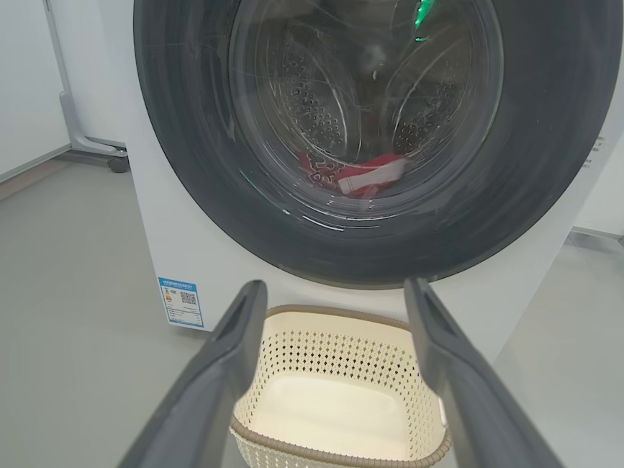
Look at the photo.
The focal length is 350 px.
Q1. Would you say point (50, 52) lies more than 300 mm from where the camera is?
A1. yes

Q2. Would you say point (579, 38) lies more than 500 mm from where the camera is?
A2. no

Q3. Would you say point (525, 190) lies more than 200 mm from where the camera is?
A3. yes

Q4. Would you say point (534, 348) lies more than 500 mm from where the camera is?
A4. yes

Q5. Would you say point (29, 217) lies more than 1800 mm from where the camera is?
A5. no

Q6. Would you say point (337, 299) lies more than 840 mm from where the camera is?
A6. no

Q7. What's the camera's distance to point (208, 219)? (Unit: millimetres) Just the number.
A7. 425

